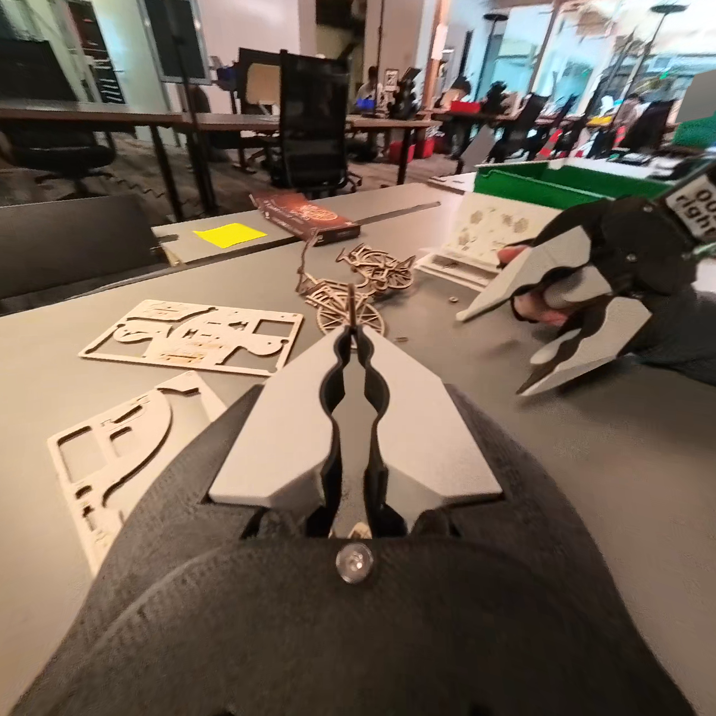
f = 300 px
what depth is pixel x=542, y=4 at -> 16 feet
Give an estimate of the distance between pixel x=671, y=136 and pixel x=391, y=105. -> 9 feet
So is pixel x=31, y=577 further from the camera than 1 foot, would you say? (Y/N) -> N
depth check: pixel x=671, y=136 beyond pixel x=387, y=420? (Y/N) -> Y
